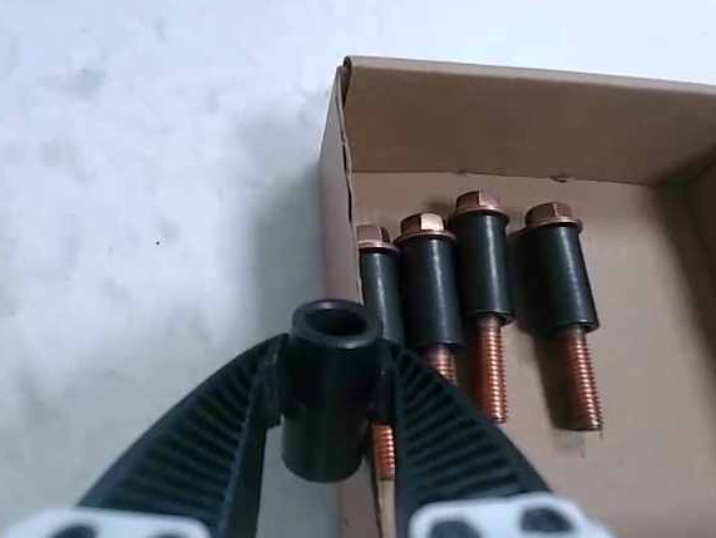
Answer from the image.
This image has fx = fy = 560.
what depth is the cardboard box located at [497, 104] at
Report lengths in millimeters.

about 183mm

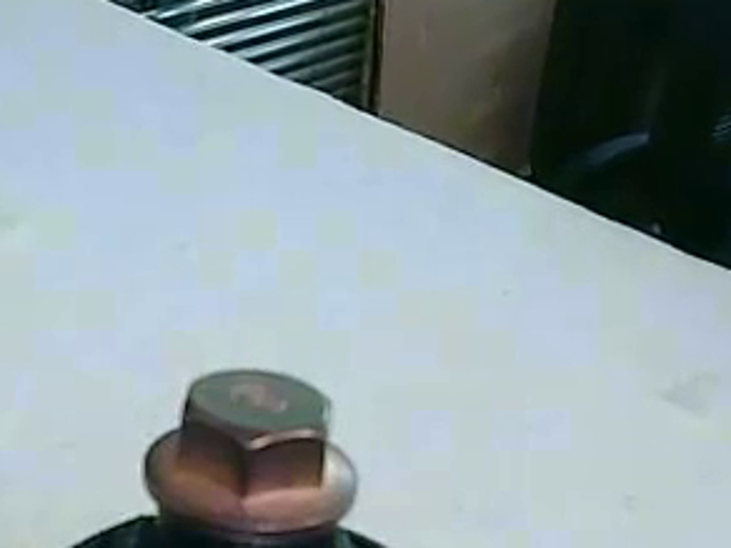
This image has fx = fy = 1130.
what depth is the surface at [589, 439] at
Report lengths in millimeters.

about 364mm

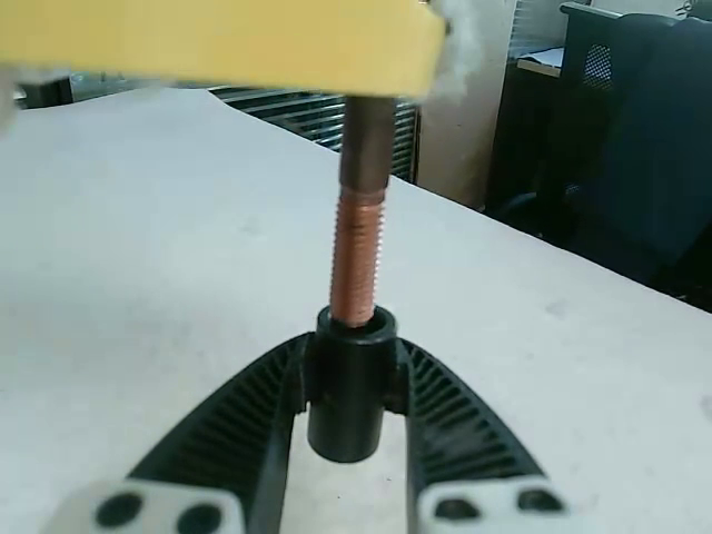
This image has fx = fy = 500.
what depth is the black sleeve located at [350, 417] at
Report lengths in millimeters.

about 126mm

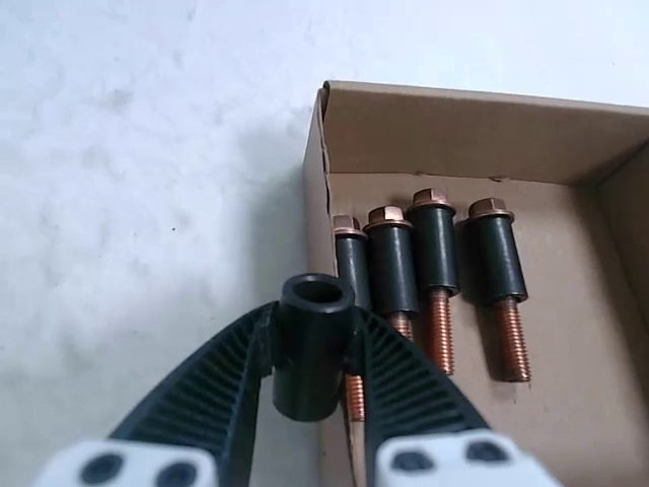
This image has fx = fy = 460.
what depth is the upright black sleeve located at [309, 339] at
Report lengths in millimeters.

about 118mm

